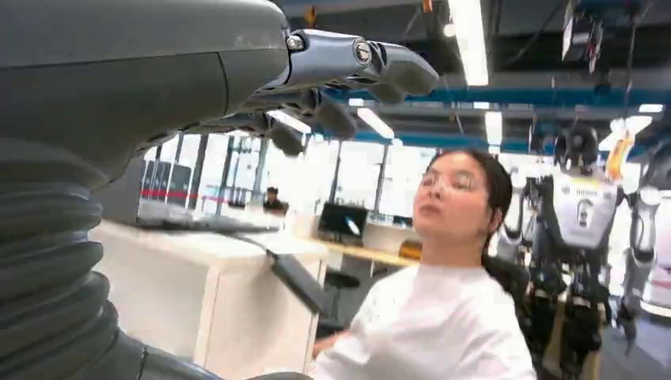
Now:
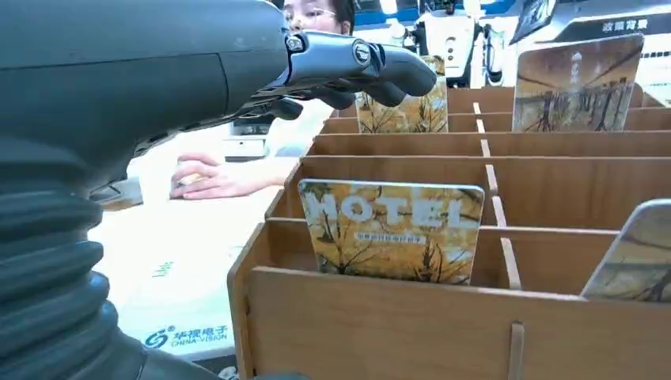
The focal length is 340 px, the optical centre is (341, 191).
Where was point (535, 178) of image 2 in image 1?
out of view
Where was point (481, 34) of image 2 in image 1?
[625, 202]
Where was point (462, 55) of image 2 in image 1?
[599, 223]
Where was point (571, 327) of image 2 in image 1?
out of view
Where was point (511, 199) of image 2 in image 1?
out of view
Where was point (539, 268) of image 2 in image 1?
out of view
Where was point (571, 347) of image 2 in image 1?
out of view
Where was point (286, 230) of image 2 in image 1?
out of view
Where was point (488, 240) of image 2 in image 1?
out of view
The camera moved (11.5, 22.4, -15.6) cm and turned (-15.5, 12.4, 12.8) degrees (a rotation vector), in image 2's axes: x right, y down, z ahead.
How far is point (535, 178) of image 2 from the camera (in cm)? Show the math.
Same point in image 1: out of view, so can't triangulate
Estimated depth ≈ 16.6 cm
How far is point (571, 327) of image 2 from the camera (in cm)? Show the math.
Same point in image 1: out of view, so can't triangulate
Estimated depth ≈ 10.3 cm
